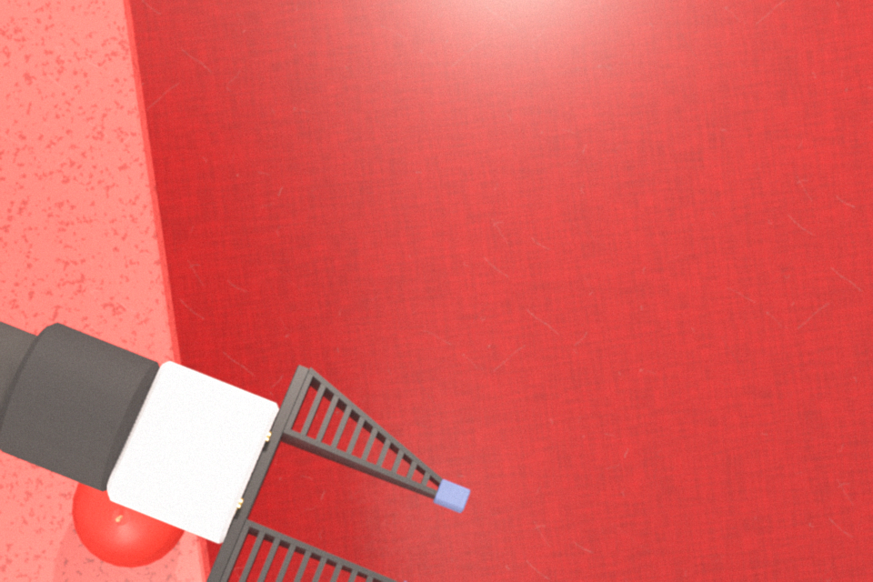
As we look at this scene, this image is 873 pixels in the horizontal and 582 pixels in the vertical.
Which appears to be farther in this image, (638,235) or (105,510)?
(638,235)

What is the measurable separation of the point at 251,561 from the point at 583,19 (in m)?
1.175

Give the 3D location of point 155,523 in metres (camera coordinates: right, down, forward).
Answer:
(-0.181, 0.150, 1.057)

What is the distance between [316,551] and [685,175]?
3.743ft

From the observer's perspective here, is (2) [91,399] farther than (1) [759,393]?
No

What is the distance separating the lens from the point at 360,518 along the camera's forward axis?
182.2cm

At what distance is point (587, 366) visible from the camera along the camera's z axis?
181.9 centimetres

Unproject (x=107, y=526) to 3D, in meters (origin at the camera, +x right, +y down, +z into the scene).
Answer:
(-0.211, 0.151, 1.052)

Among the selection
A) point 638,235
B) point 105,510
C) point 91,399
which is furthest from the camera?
point 638,235

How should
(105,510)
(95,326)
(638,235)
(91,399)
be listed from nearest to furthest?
1. (91,399)
2. (105,510)
3. (95,326)
4. (638,235)

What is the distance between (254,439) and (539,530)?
3.615ft

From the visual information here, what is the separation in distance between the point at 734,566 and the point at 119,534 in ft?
3.115

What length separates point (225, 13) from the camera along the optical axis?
1812mm

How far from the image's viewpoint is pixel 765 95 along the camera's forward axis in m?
1.813

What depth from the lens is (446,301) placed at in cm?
181.7

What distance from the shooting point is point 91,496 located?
1.057m

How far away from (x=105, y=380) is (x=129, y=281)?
0.388 meters

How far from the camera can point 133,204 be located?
44.04 inches

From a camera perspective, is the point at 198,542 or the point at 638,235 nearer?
the point at 198,542

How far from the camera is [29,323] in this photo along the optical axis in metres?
1.120

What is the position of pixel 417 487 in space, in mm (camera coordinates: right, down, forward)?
(-9, 93, 770)

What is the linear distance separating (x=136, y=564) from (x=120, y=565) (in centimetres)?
1.1

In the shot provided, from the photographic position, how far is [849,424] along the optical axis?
181.9cm
